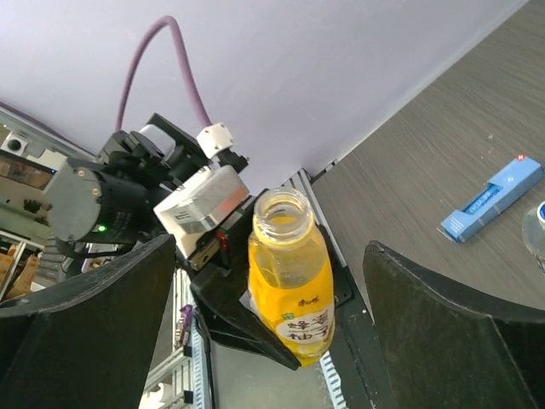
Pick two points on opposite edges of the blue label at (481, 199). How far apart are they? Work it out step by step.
Real size: about 6.0 cm
Endpoints: (467, 213), (496, 186)
Size in the image = sqrt((496 - 467)^2 + (213 - 186)^2) = 40 px
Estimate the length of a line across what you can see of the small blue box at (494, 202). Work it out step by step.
Real size: about 4.0 cm
Endpoints: (484, 190), (501, 211)
Size in the image = sqrt((501 - 484)^2 + (211 - 190)^2) = 27 px
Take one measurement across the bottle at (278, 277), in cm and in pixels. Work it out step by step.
Real size: about 5.3 cm
Endpoints: (249, 279), (331, 275)
Size in the image = sqrt((331 - 249)^2 + (279 - 275)^2) = 82 px
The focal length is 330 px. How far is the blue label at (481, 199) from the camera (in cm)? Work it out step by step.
Depth = focal length * real size / size in the image = 330 * 6.0 / 40 = 49.5 cm
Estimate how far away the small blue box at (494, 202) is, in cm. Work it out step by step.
Depth = focal length * real size / size in the image = 330 * 4.0 / 27 = 48.9 cm
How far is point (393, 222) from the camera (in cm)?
65.2
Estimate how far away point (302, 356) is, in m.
0.27
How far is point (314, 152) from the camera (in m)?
0.90
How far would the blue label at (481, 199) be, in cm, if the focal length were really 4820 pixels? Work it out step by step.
Depth = focal length * real size / size in the image = 4820 * 6.0 / 40 = 723.0 cm
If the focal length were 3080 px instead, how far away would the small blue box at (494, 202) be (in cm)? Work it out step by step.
Depth = focal length * real size / size in the image = 3080 * 4.0 / 27 = 456.3 cm
